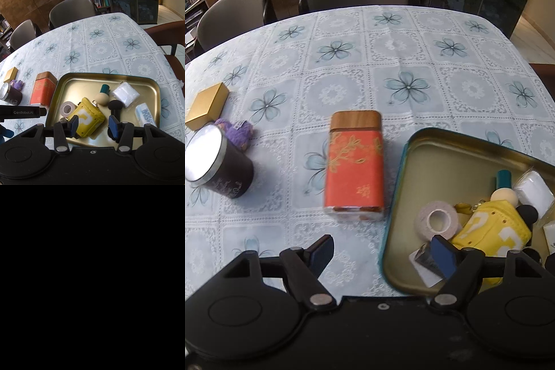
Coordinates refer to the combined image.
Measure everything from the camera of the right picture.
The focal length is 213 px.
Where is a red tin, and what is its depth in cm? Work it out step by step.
Position in the image: (355, 165)
Opposite edges: (327, 160), (383, 161)
Apparent size = √((383 − 327)² + (161 − 160)²) = 56 px
Actual size ≈ 5.8 cm
Depth = focal length × actual size / apparent size = 213 × 5.8 / 56 = 22.1 cm
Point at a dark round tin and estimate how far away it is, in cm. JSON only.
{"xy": [217, 165], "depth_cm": 19.0}
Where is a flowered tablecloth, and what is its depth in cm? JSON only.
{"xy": [408, 85], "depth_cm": 32.7}
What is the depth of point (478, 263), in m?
0.084
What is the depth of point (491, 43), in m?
0.392
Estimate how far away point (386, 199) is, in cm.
26.4
